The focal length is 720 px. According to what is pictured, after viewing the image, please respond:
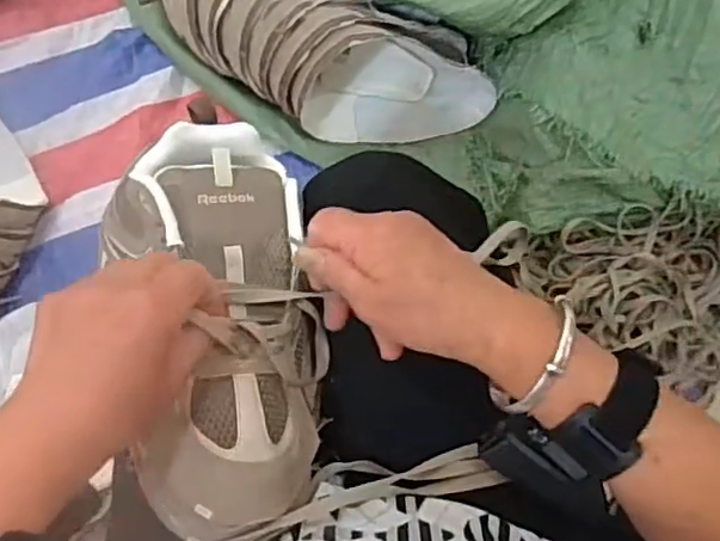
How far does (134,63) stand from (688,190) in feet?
2.178

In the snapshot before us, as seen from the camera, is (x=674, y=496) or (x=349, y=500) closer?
(x=674, y=496)

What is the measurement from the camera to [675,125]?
2.491ft

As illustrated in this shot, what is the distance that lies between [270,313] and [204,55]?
0.501m

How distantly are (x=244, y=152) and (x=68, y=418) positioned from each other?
0.225 meters

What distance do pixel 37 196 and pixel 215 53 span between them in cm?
27.9

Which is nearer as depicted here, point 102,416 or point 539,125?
point 102,416

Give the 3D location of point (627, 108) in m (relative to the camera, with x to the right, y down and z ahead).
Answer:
(0.286, -0.174, 0.773)

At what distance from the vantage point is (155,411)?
1.138ft

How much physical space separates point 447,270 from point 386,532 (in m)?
0.154

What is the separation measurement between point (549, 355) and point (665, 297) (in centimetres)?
50.5

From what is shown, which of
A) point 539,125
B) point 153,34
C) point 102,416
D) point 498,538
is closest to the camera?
point 102,416

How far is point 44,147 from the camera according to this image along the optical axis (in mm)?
871

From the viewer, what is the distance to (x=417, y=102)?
0.863 m

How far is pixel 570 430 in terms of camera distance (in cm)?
35.0

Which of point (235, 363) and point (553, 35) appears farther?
point (553, 35)

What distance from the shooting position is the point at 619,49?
78.1 cm

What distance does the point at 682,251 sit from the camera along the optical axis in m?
0.812

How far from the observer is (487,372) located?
14.03 inches

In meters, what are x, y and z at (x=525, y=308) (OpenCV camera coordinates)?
(0.085, 0.019, 0.368)

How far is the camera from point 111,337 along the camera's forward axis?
1.099 ft

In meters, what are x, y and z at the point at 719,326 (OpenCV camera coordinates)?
(0.414, 0.065, 0.838)

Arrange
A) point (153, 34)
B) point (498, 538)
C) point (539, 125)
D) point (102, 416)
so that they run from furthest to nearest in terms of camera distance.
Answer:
point (153, 34), point (539, 125), point (498, 538), point (102, 416)
